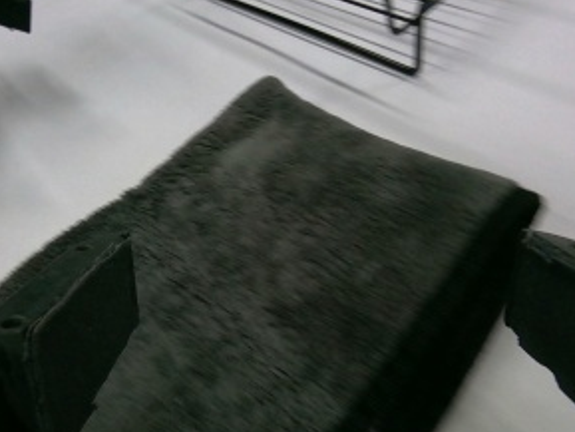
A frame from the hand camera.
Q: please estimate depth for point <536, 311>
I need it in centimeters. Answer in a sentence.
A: It's about 8.7 cm away.
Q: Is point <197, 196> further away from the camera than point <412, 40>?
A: no
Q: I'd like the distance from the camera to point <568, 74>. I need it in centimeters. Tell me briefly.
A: About 21.7 cm from the camera.
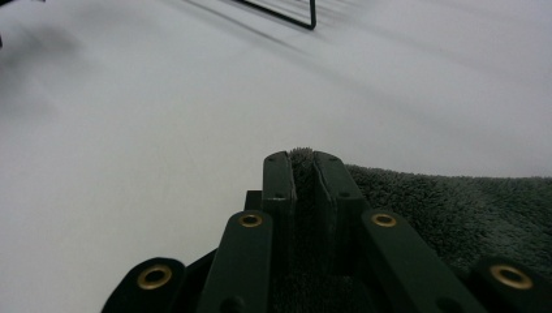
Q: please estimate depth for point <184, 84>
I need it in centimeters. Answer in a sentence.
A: It's about 22.5 cm away.
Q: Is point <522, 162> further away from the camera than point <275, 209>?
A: yes
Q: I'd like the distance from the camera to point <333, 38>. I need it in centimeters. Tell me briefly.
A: About 22.9 cm from the camera.
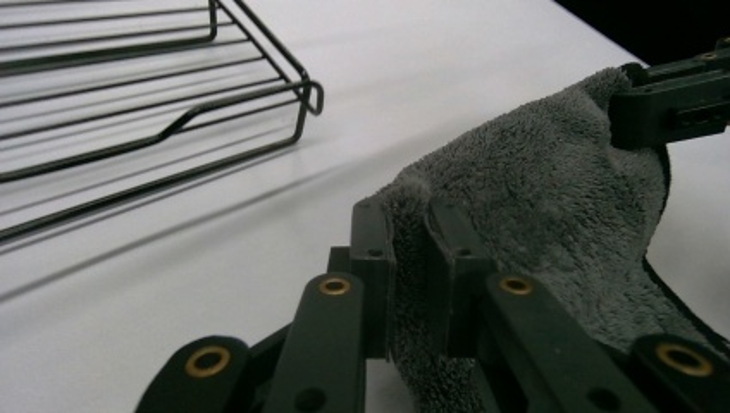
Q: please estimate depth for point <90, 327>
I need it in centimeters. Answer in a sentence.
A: It's about 13.6 cm away.
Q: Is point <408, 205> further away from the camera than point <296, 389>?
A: yes
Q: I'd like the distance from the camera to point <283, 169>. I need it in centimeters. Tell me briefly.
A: About 20.3 cm from the camera.
